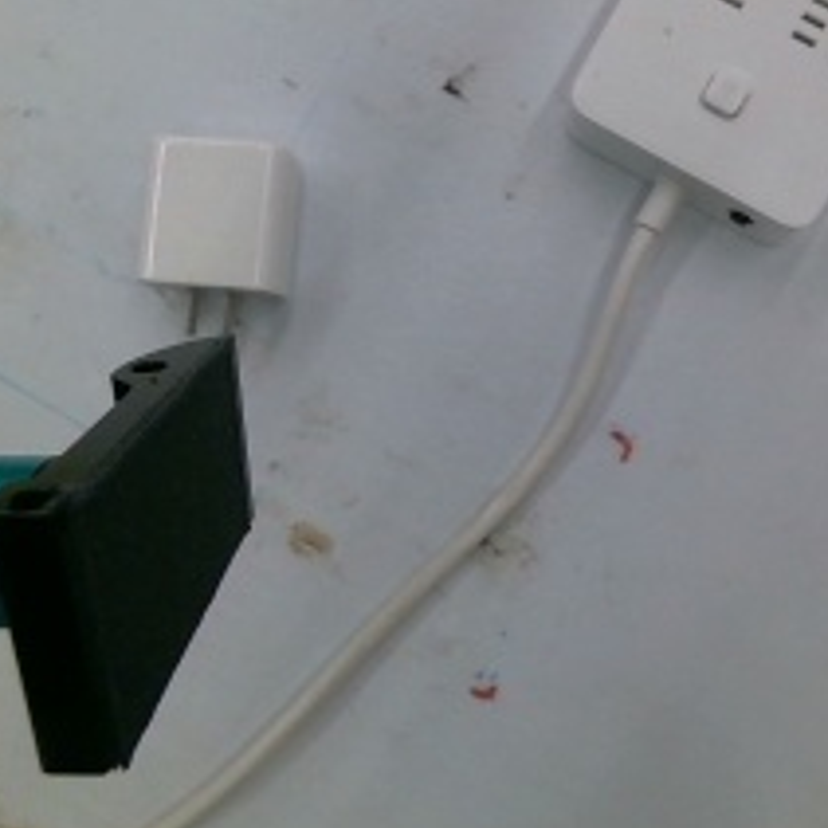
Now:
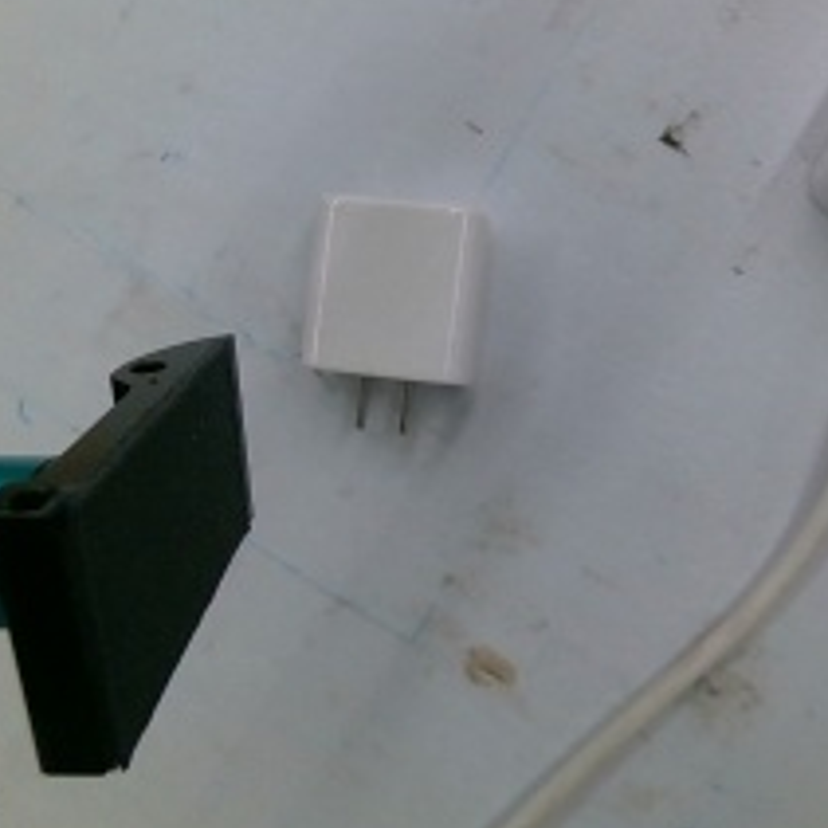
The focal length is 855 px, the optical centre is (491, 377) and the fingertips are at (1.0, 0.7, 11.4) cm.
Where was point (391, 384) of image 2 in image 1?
[217, 296]
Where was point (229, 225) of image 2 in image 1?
[83, 169]
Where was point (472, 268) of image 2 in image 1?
[284, 197]
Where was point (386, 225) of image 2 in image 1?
[209, 162]
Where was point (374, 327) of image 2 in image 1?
[198, 245]
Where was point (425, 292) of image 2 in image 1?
[240, 215]
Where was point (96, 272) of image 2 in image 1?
out of view
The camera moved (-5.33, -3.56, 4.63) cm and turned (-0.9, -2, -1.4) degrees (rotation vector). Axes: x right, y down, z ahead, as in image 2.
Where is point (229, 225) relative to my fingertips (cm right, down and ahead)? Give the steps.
In image 1: (83, 169)
Lens distortion: small
With the camera's turn undone = (83, 169) rotated by (0.9, 2, 1.4) degrees = (123, 149)
Parallax in x = 123 - 229 = -106 px
Pixels from centre = 123 - 491 = -368 px
Depth = (focal length × move right - pixels from centre × move ahead) / parallax = (855 × (-5.33) - (-368) × 4.63) / (-106) = (-4557.15 - (-1703.84)) / (-106) = -2853.31 / (-106) = 26.9 cm
Right of the camera = (x - centre x) × depth / focal length = (229 - 491) × 26.9 / 855 = -8.2 cm
Down from the camera = (y - centre y) × depth / focal length = (225 - 377) × 26.9 / 855 = -4.8 cm
From the fingertips = (right, down, depth) - fingertips = (-8.2, -4.8, 26.9) - (1.0, 0.7, 11.4) = (-9.2, -5.5, 15.5) cm
Between the fingers? no
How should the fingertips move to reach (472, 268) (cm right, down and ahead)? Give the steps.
In image 1: (284, 197)
Lens distortion: small
With the camera's turn undone = (284, 197) rotated by (0.9, 2, 1.4) degrees = (319, 180)
Parallax in x = 319 - 472 = -153 px
Pixels from centre = 319 - 491 = -172 px
Depth = (focal length × move right - pixels from centre × move ahead) / parallax = (855 × (-5.33) - (-172) × 4.63) / (-153) = (-4557.15 - (-796.36)) / (-153) = -3760.79 / (-153) = 24.6 cm
Right of the camera = (x - centre x) × depth / focal length = (472 - 491) × 24.6 / 855 = -0.5 cm
Down from the camera = (y - centre y) × depth / focal length = (268 - 377) × 24.6 / 855 = -3.1 cm
From the fingertips = (right, down, depth) - fingertips = (-0.5, -3.1, 24.6) - (1.0, 0.7, 11.4) = (-1.5, -3.8, 13.2) cm
Between the fingers? no
